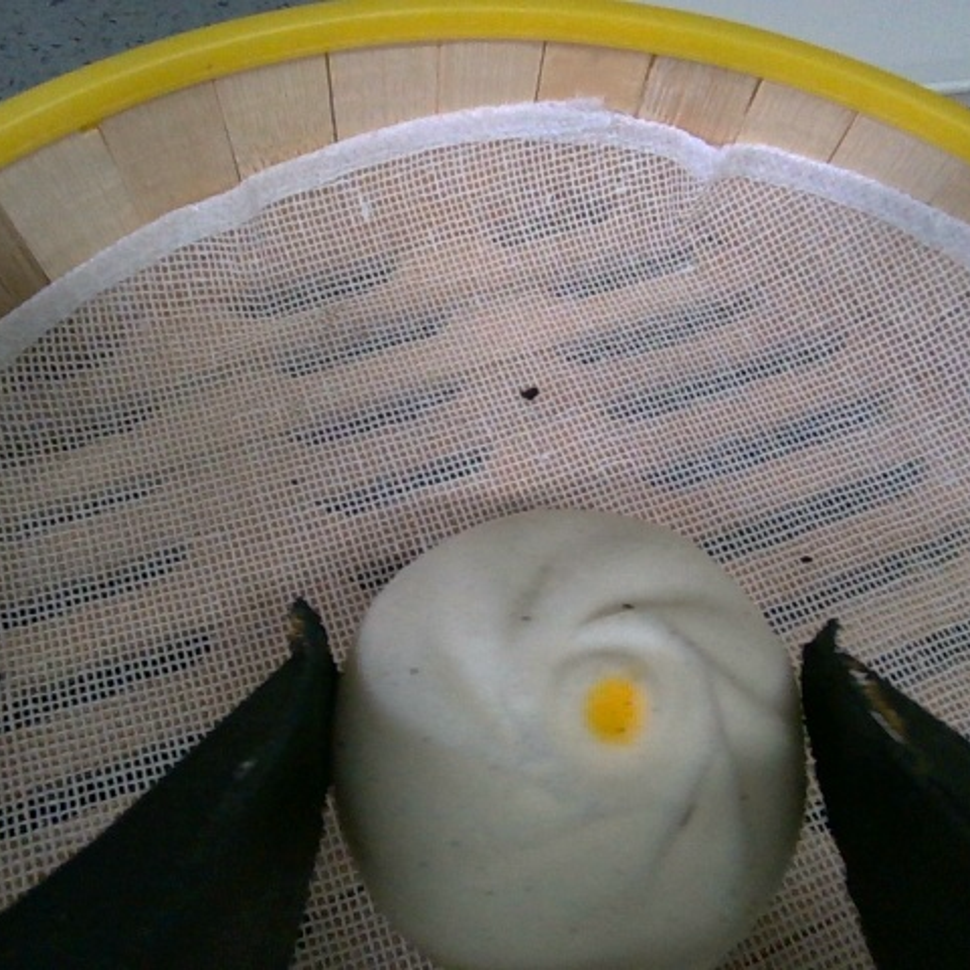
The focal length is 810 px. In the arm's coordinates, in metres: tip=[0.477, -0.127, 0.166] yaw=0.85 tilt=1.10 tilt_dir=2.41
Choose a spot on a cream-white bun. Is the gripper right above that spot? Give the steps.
Cream-white bun: at (562, 740)
Where the gripper would land: (560, 666)
Error right in the image ~ -0.002 m
Error up in the image ~ -0.015 m
Image right, in the arm's axes = (cos(yaw), sin(yaw)) = (cos(0.85), sin(0.85)) = (0.660, 0.751)
Image up, in the arm's axes = (-sin(yaw), cos(yaw)) = (-0.751, 0.660)
Move = error right * image right + error up * image up = -0.002 * (0.660, 0.751) + (-0.015) * (-0.751, 0.660) = (0.010, -0.011) m
Goal = tip + move = (0.477, -0.127) + (0.010, -0.011) = (0.487, -0.138) m
Length of the move = sqrt(0.010**2 + (-0.011)**2) = 0.015 m
Lined up (within 0.02 m)? 0.015 < 0.02, so yes
